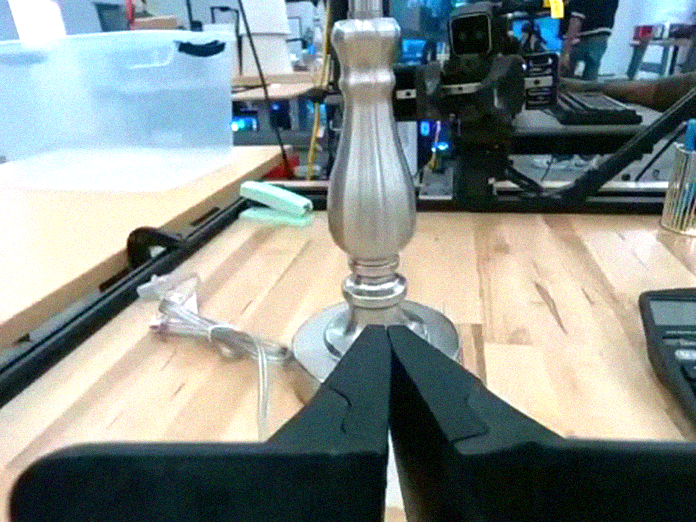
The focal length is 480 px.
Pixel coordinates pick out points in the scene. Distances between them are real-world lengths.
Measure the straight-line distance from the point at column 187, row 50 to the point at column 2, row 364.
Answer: about 635 millimetres
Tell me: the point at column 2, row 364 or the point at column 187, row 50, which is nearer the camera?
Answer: the point at column 2, row 364
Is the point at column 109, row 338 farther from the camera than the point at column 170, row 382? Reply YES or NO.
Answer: YES
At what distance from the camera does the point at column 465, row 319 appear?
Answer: about 439 millimetres
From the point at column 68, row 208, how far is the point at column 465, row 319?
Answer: about 654 millimetres
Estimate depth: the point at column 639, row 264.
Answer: about 518 millimetres
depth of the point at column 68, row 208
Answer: about 757 millimetres
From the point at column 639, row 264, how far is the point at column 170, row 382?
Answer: about 491 millimetres
